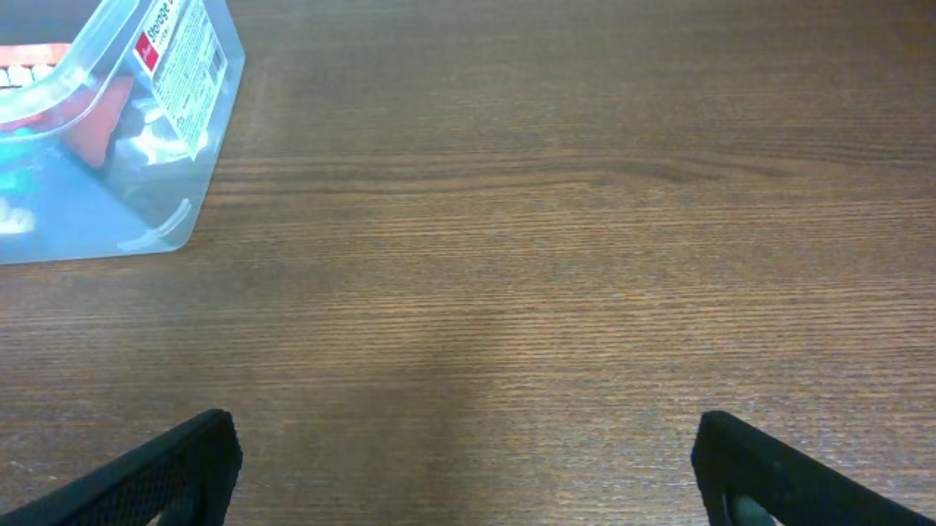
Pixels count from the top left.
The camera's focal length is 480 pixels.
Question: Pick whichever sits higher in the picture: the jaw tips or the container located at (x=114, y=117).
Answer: the container located at (x=114, y=117)

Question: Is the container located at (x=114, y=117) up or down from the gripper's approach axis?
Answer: up

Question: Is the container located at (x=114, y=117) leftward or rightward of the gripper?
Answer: left

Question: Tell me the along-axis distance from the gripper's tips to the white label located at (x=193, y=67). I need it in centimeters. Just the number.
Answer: 19.0

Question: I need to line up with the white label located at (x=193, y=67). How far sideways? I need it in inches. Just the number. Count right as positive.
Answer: -5.6

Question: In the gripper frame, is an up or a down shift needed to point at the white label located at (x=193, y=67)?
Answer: up

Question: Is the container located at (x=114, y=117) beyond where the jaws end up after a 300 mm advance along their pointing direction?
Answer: no

